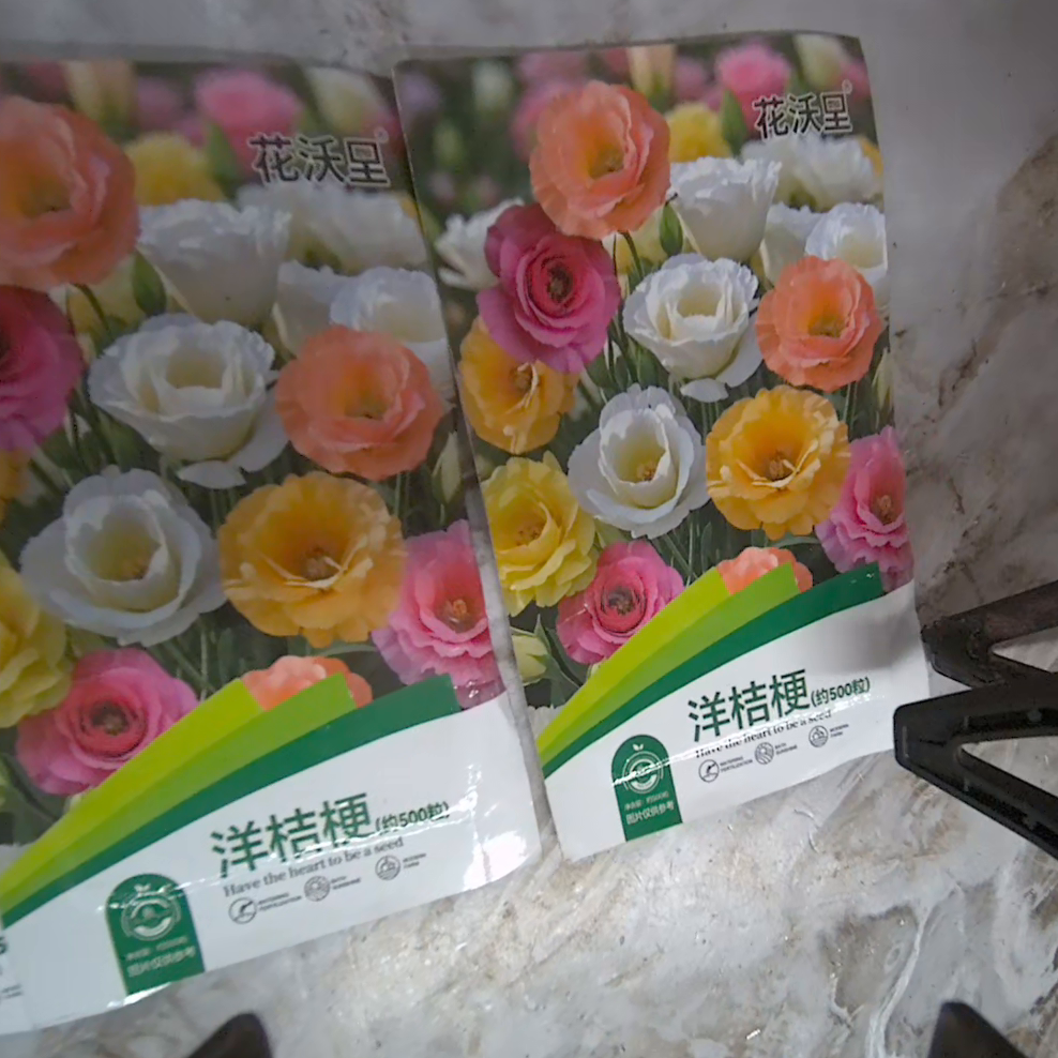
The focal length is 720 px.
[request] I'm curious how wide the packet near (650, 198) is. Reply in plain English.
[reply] I'd say 11.1 cm.
